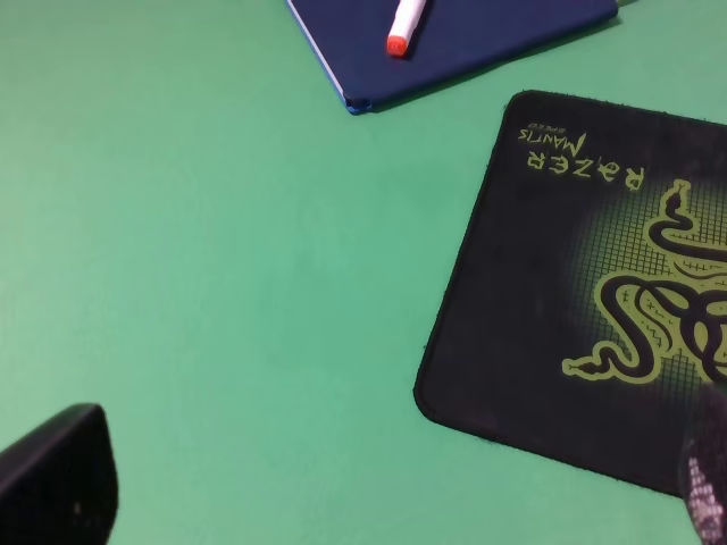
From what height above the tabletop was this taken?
35.8 cm.
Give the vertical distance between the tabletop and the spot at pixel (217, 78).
0.0 cm.
